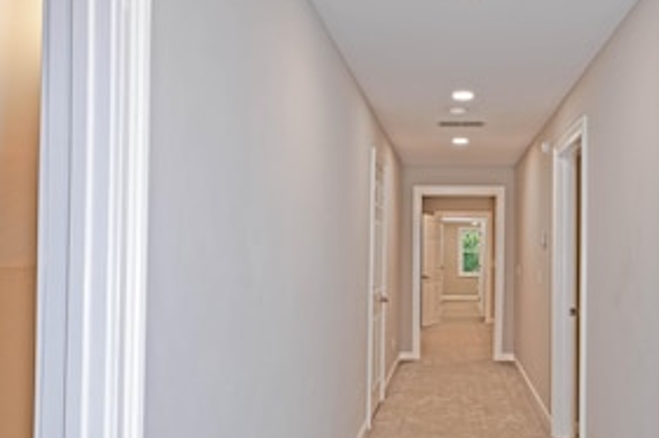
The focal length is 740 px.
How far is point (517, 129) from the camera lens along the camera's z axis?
5903 millimetres

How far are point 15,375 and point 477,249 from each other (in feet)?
49.7

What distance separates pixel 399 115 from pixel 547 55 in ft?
6.16

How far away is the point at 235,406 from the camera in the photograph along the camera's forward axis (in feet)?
6.78

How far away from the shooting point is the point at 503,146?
6.82 meters

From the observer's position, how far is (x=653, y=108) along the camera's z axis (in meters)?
2.61

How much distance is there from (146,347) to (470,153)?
20.6 ft

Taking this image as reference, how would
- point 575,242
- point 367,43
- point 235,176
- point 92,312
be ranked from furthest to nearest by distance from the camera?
point 575,242 → point 367,43 → point 235,176 → point 92,312

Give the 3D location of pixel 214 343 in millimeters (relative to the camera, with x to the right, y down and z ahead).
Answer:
(-278, 313, 1892)

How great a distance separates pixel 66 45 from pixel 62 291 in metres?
0.43

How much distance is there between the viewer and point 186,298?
1.69 m

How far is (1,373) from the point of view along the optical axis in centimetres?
370

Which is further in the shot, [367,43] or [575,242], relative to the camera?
[575,242]

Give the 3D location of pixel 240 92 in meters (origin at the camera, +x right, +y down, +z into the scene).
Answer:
(-0.23, -0.34, 2.11)

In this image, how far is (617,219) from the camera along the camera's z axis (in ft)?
10.3

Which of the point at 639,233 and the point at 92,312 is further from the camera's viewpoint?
the point at 639,233

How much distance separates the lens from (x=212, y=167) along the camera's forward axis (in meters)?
1.87

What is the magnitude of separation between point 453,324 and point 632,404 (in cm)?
1033

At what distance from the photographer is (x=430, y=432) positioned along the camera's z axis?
517cm

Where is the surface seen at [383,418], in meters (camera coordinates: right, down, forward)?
(0.43, 1.53, 5.60)

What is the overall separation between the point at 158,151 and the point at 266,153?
87 centimetres

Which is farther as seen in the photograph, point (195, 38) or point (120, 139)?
point (195, 38)

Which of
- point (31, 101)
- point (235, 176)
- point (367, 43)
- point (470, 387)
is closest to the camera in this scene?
point (235, 176)
